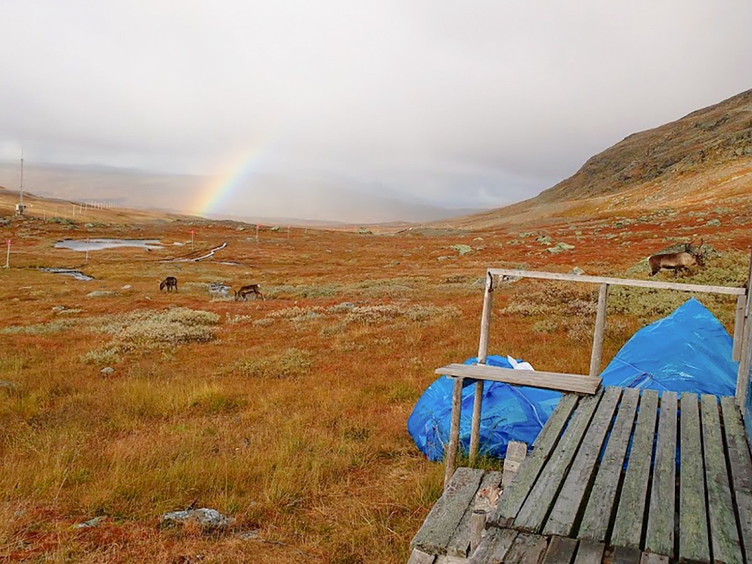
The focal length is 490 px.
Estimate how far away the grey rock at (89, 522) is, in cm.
454.7
